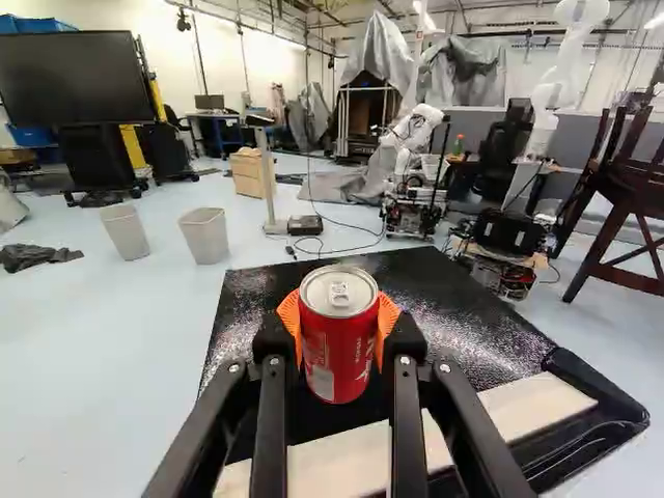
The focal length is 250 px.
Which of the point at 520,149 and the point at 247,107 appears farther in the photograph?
the point at 247,107

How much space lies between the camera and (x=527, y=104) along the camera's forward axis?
185.4cm

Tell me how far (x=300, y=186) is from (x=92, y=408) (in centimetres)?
363.9

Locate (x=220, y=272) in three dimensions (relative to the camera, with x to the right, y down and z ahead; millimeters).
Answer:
(-925, 103, 1902)

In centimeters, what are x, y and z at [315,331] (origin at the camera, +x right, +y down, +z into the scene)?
(-1.7, 4.9, 16.8)

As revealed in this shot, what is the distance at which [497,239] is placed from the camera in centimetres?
145.5

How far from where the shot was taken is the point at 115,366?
116.5 centimetres

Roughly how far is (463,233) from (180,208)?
3254 mm

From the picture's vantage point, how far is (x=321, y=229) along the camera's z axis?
2.54 metres

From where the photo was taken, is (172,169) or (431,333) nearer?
(431,333)

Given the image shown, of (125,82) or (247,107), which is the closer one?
(125,82)

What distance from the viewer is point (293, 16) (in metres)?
6.32

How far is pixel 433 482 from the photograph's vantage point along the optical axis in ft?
0.73

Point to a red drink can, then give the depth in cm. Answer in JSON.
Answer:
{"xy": [339, 336], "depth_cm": 16.6}

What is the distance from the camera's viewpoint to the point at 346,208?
322.6cm

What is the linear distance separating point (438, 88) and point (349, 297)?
3.67m

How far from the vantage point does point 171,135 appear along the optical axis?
3.82m

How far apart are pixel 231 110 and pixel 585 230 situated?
7291mm
